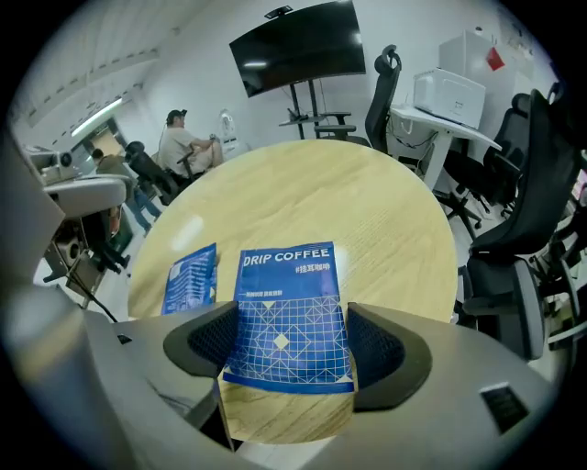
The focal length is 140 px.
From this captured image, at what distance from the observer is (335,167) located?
277 mm

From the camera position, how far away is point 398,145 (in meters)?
1.500

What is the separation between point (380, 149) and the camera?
0.855m

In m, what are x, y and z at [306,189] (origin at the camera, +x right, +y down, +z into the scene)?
(0.033, -0.092, 0.251)

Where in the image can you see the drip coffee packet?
(286, 321)

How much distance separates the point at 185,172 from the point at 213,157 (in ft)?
1.574

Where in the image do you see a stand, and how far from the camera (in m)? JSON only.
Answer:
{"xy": [297, 121], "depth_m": 1.394}

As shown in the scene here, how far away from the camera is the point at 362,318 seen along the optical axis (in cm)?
6.1

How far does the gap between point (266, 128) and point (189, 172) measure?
5.055ft

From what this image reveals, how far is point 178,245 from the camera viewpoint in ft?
0.791

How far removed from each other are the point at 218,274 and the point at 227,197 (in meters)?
0.188

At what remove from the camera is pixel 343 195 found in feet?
0.728

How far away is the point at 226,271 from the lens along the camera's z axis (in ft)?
0.581

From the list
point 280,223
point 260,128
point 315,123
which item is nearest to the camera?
point 280,223

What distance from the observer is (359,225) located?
0.596ft

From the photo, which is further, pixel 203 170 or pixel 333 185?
pixel 203 170

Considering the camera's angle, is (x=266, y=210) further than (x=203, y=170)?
No

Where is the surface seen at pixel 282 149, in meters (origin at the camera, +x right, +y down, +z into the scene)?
(-0.019, -0.284, 0.397)

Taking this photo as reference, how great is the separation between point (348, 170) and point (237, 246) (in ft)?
0.866
